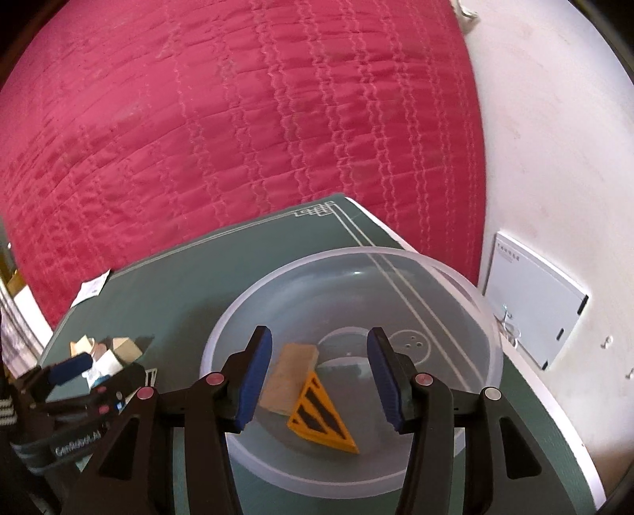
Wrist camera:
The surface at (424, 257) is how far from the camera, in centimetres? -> 22.3 centimetres
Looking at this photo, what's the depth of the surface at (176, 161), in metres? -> 0.436 metres
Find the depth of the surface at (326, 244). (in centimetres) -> 35.6 centimetres
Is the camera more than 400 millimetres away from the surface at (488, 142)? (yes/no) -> yes
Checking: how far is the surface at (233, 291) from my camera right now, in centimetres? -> 30.5 centimetres
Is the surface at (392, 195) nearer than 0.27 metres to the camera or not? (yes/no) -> no
